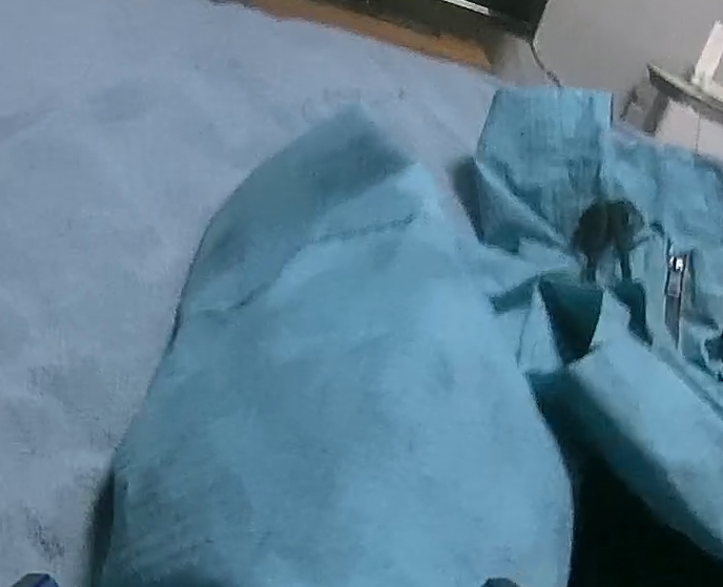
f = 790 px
<question>Let me know the depth of the surface at (549, 225). Reply in plain English.</question>
<answer>About 552 mm from the camera.</answer>
<question>I'm trying to figure out if the surface at (338, 67) or the surface at (166, 254) is closer to the camera. Which? Reply in plain English.</question>
<answer>Looks like the surface at (166, 254).</answer>
<question>The surface at (700, 38) or the surface at (550, 124), farther from camera? Reply in plain English.</question>
<answer>The surface at (700, 38) is the farther one.</answer>
